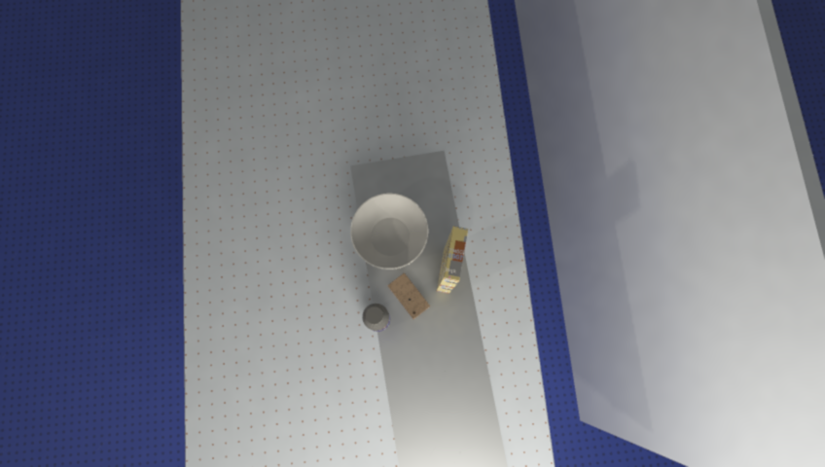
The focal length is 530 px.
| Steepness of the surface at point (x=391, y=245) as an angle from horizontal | 0 deg |
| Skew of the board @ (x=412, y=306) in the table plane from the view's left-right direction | 52 deg |
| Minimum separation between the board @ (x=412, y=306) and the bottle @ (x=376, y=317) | 3.0 cm |
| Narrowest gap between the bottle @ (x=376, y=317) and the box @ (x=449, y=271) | 10.4 cm |
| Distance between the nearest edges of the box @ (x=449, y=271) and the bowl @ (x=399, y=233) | 3.7 cm |
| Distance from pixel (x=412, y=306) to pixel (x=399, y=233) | 15.1 cm |
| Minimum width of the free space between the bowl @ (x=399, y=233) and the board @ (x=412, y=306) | 2.5 cm |
